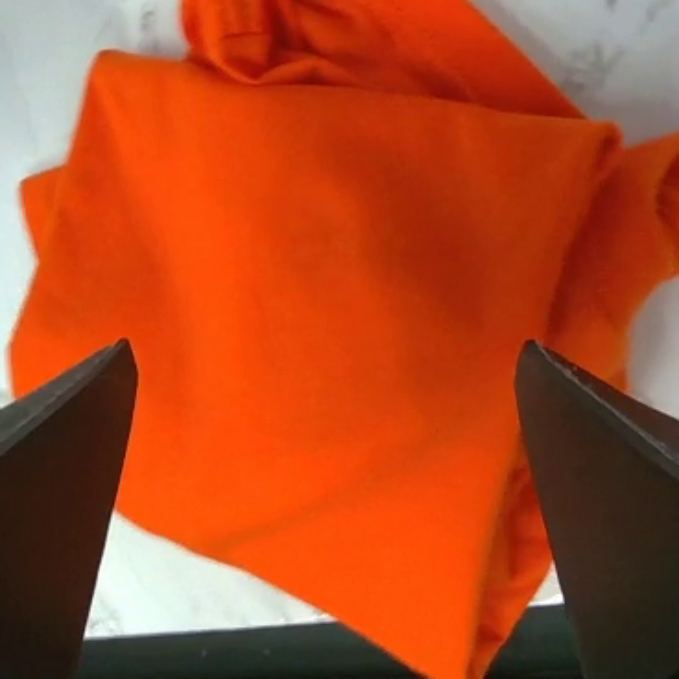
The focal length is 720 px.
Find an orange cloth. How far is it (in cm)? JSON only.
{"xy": [325, 216], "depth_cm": 20.8}
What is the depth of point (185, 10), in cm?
24.1
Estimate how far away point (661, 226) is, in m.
0.169
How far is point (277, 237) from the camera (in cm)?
21.7
